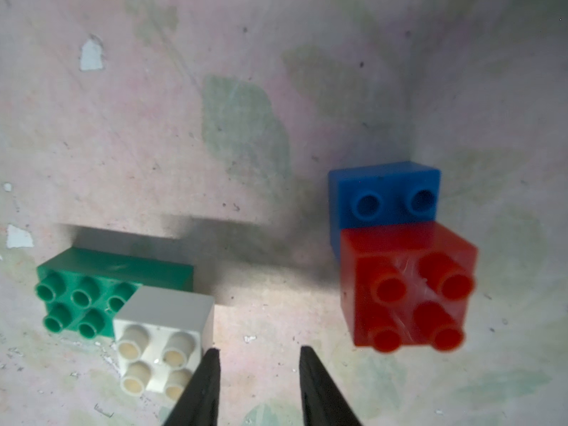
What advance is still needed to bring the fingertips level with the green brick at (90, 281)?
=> 0.7in
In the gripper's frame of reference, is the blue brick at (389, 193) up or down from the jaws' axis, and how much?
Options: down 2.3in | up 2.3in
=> up 2.3in
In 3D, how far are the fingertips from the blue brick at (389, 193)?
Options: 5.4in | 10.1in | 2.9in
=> 2.9in
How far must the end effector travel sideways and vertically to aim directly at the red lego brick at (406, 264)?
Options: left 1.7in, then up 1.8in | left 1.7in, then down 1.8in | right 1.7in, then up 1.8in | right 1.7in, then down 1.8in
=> right 1.7in, then up 1.8in
